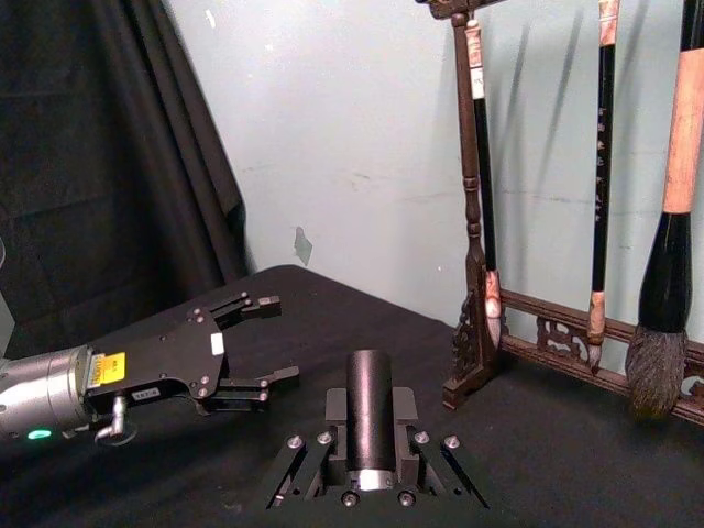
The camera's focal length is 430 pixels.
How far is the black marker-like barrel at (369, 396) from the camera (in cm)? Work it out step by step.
Real size ≈ 3.9 cm
Edges: (369, 350), (371, 468)
Size in the image = √((371 - 369)² + (468 - 350)²) = 118 px
Depth = focal length · real size / size in the image = 430 · 3.9 / 118 = 14.2 cm
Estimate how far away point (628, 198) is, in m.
0.32
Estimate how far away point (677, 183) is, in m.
0.23
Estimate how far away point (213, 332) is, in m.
0.33
